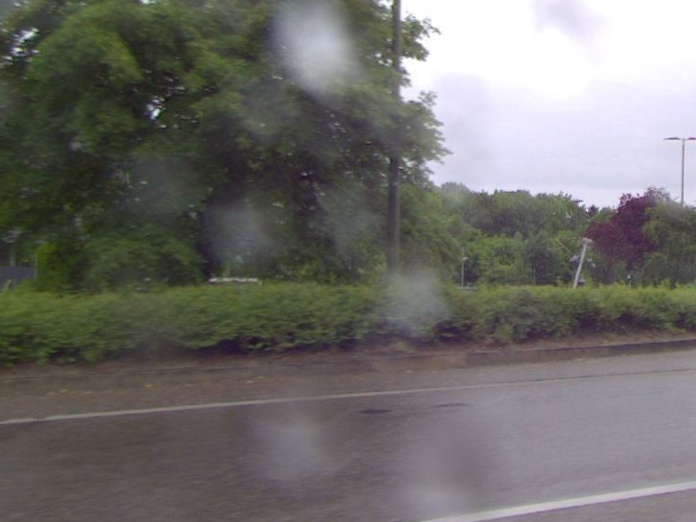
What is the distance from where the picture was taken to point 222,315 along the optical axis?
9477 mm

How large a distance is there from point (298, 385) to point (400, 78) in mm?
3673

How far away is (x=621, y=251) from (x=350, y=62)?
3557 centimetres

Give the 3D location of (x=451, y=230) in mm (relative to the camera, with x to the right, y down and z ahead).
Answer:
(1590, -454, 13868)

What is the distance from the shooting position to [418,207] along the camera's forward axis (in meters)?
12.9

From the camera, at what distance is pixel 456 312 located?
10704mm

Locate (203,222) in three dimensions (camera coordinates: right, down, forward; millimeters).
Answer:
(-1661, -446, 11289)

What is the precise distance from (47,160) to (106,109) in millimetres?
1550

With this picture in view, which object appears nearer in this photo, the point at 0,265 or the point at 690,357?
the point at 690,357

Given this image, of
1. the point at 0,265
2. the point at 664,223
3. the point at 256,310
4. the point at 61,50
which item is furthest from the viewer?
the point at 0,265

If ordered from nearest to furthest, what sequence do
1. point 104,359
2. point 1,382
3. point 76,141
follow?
1. point 1,382
2. point 104,359
3. point 76,141

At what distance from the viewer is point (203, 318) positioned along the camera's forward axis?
947cm

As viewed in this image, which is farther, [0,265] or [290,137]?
[0,265]

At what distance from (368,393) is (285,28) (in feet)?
13.7

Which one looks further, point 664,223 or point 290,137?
point 664,223

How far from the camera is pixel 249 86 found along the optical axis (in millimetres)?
10479

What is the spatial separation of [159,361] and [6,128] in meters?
4.04

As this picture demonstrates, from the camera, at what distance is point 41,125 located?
430 inches

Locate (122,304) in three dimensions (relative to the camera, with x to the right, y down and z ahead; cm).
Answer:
(-210, 40, 924)

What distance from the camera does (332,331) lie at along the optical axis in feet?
33.0

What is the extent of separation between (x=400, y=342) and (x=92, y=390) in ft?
10.4

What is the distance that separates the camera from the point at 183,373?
8.73 meters

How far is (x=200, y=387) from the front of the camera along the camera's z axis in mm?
8502
